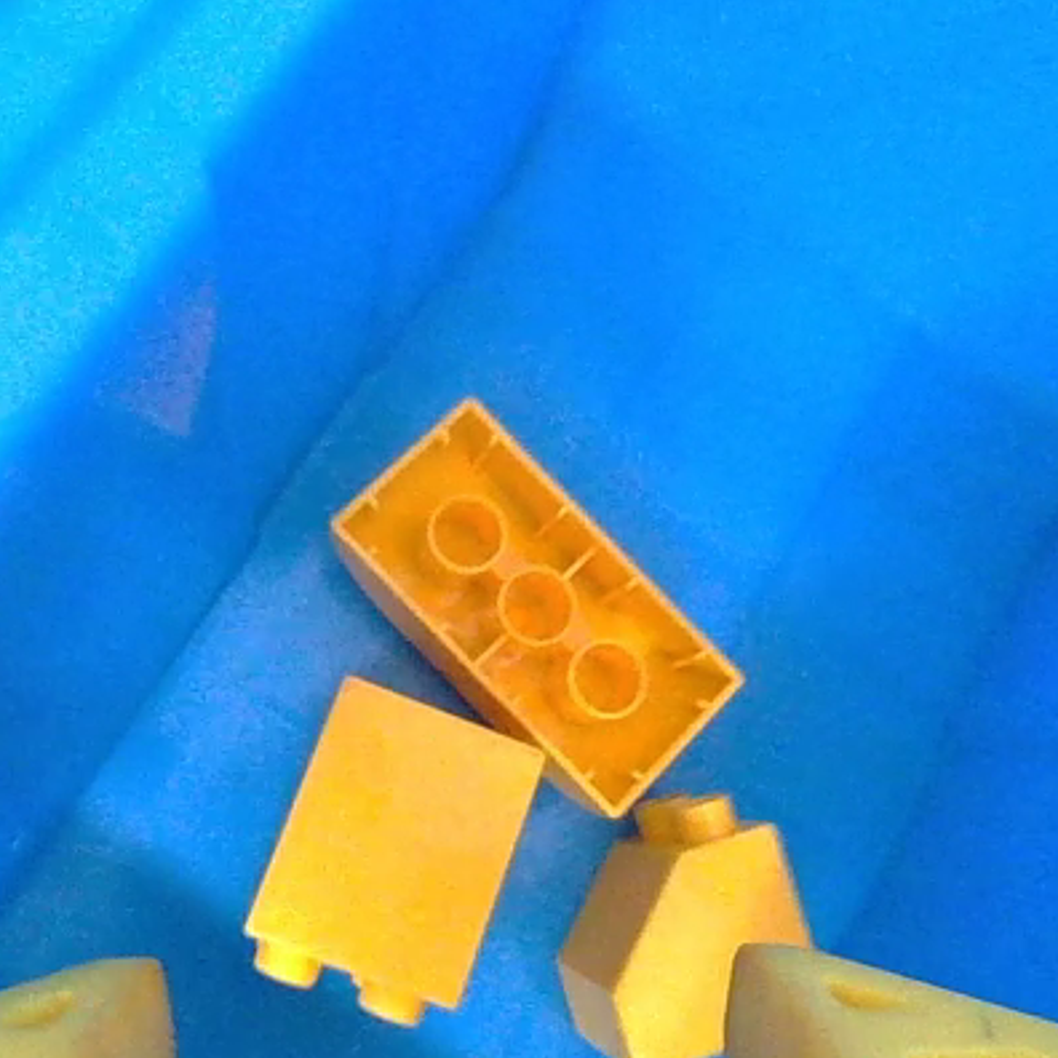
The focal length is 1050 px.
true width of the small orange-yellow plastic brick seen at <391, 858> ... 3.1 centimetres.
the small orange-yellow plastic brick seen at <391, 858> depth estimate ... 14.5 centimetres.
